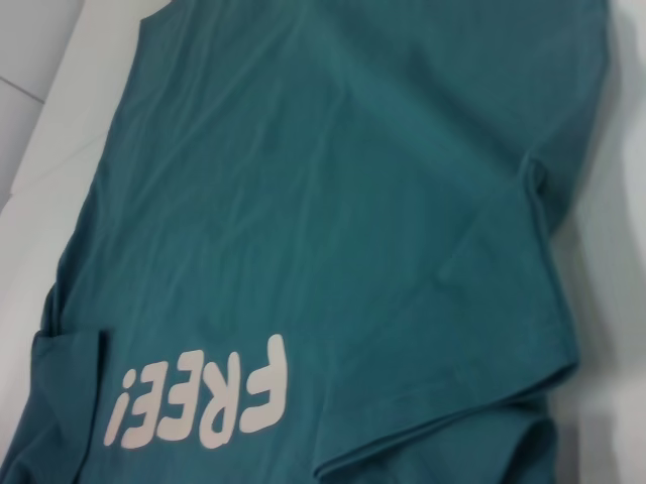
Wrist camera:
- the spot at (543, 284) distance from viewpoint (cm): 22
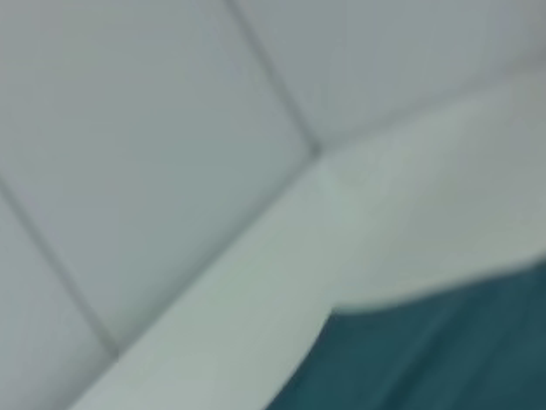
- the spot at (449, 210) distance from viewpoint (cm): 88
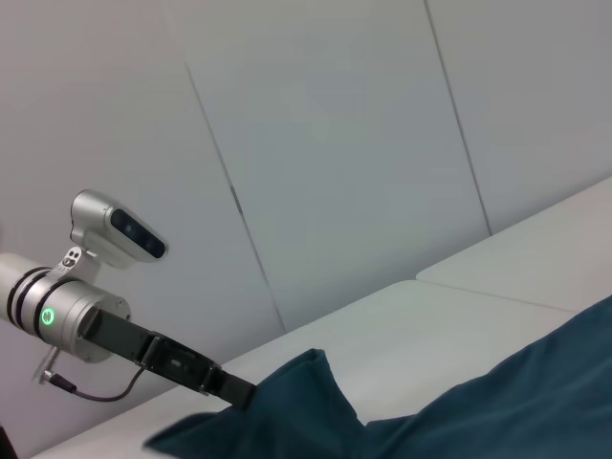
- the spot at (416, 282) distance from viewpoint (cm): 86
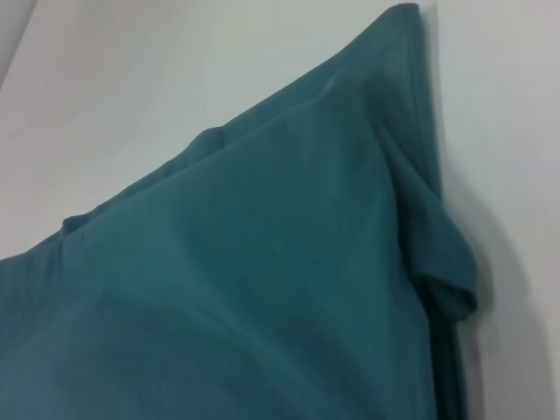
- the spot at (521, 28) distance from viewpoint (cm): 24
